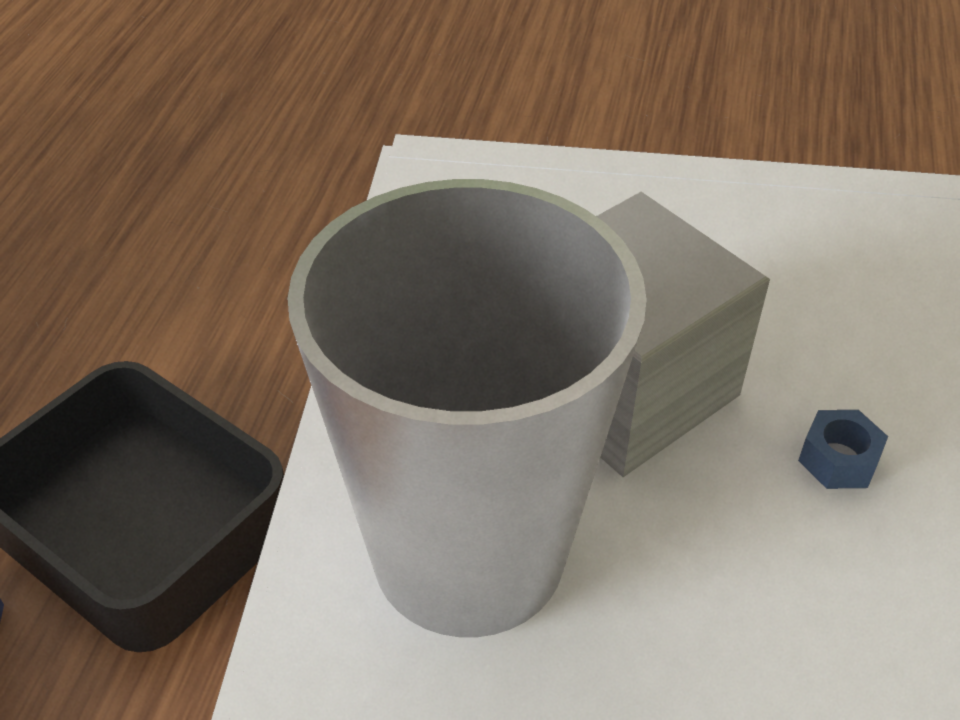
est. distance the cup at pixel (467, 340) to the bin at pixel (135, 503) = 22.7 inches
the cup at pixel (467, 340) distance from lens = 10.5 inches
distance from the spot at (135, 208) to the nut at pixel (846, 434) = 32.7 inches
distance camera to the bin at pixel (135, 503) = 30.8 inches
